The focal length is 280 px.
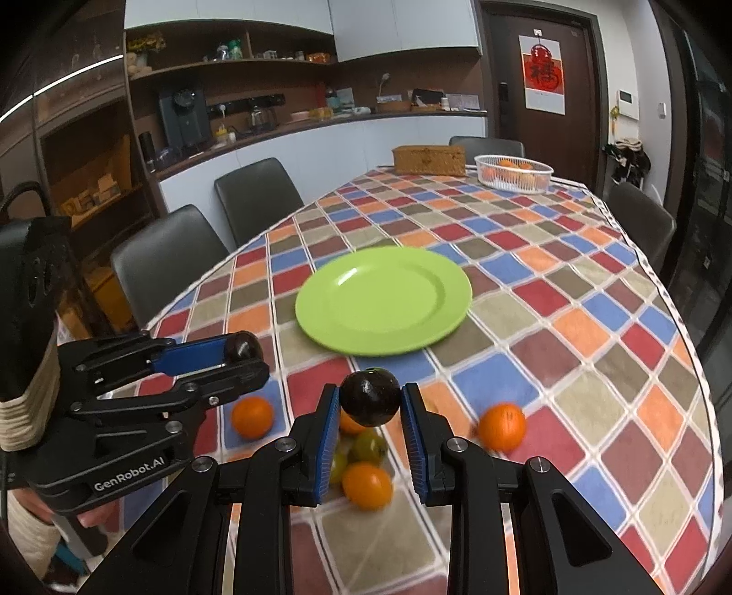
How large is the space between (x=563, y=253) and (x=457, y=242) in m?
0.200

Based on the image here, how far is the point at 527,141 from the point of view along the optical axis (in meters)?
1.683

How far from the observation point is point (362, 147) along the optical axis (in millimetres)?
1797

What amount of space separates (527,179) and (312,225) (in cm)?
62.9

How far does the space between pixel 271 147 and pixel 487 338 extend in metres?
1.320

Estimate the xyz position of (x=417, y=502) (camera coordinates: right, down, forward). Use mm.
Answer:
(35, 138, 174)

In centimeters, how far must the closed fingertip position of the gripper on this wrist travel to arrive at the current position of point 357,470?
8.7

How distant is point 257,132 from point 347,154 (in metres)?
0.621

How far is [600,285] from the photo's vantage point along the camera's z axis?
1.085 feet

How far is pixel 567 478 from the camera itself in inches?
6.22

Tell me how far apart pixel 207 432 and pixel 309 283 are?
0.776 feet

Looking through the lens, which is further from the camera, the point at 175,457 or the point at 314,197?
the point at 314,197

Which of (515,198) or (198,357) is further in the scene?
(515,198)

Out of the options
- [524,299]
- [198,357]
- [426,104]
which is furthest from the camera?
[426,104]

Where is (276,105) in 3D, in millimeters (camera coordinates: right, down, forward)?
(-644, -1438, 1466)

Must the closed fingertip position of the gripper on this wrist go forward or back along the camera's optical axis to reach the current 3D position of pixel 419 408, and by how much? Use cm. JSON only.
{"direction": "back", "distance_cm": 2.9}

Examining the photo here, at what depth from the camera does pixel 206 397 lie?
104mm

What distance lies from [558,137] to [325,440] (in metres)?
2.529

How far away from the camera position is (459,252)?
0.438 m

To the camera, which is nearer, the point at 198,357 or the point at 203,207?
the point at 198,357

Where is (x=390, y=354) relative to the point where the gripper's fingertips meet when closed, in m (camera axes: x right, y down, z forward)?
(0.020, 0.003, 0.162)

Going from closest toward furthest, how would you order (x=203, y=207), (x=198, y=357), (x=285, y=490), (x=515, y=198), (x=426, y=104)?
(x=285, y=490) → (x=198, y=357) → (x=515, y=198) → (x=203, y=207) → (x=426, y=104)

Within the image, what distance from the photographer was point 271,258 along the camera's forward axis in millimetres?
511

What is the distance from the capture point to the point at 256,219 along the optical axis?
1.037 m

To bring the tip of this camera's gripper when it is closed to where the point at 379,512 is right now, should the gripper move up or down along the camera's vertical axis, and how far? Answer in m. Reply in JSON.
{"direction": "down", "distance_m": 0.108}

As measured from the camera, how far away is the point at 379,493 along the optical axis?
0.541 feet

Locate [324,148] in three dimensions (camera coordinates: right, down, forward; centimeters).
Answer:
(-27.4, -98.4, 144.7)
